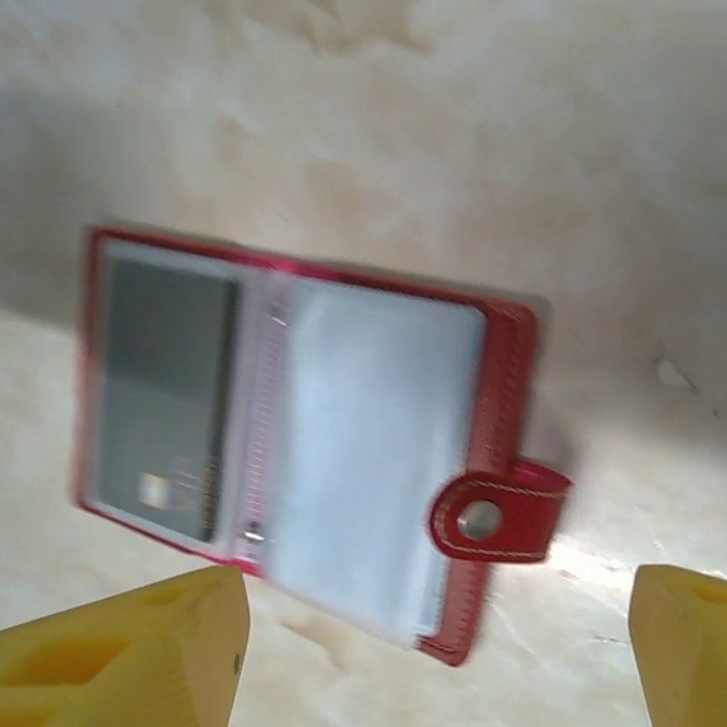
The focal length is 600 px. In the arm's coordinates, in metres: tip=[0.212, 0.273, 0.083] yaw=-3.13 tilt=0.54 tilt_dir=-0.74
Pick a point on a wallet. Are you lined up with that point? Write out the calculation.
Wallet: at (305, 423)
Going straight down, the gripper lands at: (527, 497)
Offset right in the image ≈ -0.076 m
Offset up in the image ≈ 0.010 m
Image right, in the arm's axes = (cos(yaw), sin(yaw)) = (cos(-3.13), sin(-3.13)) = (-1.000, -0.012)
Image up, in the arm's axes = (-sin(yaw), cos(yaw)) = (0.012, -1.000)
Move = offset right * image right + offset up * image up = -0.076 * (-1.000, -0.012) + 0.010 * (0.012, -1.000) = (0.076, -0.009) m
New position = tip + move = (0.212, 0.273) + (0.076, -0.009) = (0.288, 0.264) m
Distance to move = sqrt(0.076^2 + (-0.009)^2) = 0.077 m
Lined up (within 0.02 m)? 0.077 >= 0.02, so no
